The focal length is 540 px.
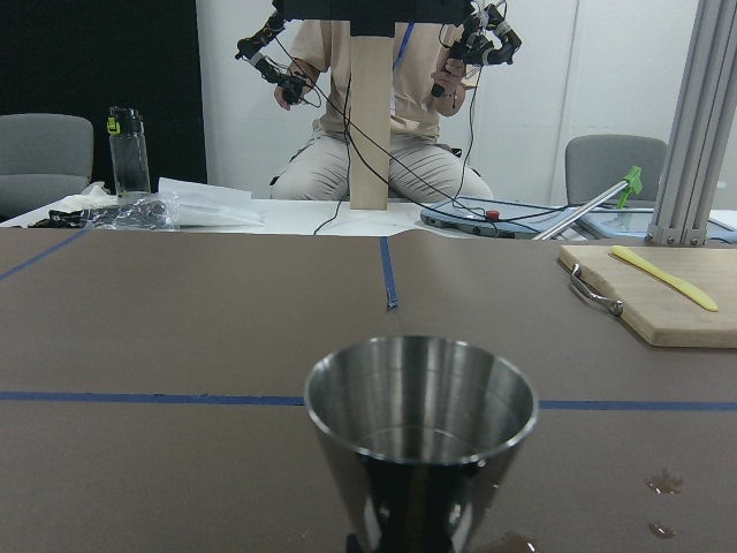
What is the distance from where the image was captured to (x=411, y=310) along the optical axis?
1.646 feet

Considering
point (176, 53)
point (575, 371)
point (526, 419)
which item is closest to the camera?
point (526, 419)

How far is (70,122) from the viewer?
222.1 cm

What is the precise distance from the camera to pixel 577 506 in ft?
0.901

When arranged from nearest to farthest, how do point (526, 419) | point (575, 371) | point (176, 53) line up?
point (526, 419)
point (575, 371)
point (176, 53)

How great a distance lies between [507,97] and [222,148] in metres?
1.381

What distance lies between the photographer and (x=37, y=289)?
526mm

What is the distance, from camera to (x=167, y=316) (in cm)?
47.7

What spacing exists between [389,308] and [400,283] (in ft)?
0.214

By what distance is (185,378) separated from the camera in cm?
38.1

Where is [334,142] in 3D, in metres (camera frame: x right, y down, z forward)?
(-0.107, -0.424, 1.654)

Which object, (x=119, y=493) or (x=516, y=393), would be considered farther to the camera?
(x=119, y=493)

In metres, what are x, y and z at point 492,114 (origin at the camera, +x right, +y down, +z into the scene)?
(0.595, -0.796, 2.587)

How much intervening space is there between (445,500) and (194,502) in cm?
15.2

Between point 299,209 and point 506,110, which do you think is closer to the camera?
point 299,209

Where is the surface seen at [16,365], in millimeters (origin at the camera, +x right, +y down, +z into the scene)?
(-258, 63, 390)

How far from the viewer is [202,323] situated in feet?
1.522

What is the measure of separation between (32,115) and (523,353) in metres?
2.447

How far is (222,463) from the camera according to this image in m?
0.298

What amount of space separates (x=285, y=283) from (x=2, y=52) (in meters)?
2.426

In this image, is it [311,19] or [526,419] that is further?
[311,19]

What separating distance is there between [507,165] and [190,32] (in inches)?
61.98

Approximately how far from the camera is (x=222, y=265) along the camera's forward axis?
1.986ft
